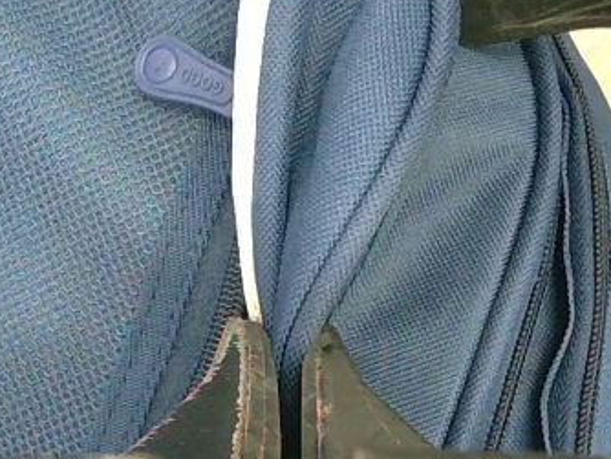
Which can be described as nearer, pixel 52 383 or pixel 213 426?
pixel 213 426

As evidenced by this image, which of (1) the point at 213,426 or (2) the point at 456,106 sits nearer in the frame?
(1) the point at 213,426

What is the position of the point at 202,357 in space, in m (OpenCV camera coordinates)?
(-0.022, 0.027, 0.152)

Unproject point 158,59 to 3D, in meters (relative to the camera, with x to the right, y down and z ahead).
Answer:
(-0.032, -0.037, 0.158)

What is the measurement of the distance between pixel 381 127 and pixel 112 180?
0.064 metres

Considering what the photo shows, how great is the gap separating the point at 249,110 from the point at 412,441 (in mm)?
77

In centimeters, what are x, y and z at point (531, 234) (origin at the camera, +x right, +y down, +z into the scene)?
(4.8, 0.1, 15.2)

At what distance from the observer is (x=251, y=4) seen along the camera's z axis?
0.143m

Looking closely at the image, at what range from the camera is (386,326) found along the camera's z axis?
144mm

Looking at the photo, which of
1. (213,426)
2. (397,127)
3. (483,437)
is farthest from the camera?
(483,437)

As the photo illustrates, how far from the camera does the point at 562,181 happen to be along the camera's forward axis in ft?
0.518

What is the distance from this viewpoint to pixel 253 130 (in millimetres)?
140

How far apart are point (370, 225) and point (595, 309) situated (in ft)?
0.204

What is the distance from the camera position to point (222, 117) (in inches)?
6.18

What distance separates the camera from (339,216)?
126mm

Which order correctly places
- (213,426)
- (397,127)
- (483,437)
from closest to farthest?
(213,426)
(397,127)
(483,437)

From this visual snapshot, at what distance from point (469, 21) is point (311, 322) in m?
0.072

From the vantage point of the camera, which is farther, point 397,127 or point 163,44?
point 163,44

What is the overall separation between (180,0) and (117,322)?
7.2cm

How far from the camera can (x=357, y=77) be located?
134 millimetres

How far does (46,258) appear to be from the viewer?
6.22 inches

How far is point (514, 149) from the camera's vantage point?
15.4 cm
